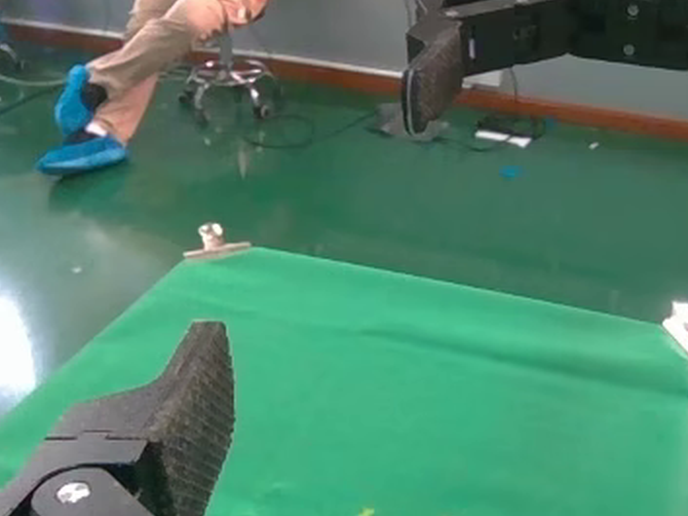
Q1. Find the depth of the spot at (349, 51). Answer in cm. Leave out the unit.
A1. 335.9

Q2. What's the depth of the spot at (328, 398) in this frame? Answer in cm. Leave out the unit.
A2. 79.6

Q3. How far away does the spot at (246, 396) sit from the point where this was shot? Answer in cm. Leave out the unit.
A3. 80.1

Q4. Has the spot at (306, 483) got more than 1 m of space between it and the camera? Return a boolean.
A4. False

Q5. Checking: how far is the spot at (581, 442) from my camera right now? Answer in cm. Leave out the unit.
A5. 72.6

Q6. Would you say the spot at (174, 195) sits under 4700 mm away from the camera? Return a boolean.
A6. True

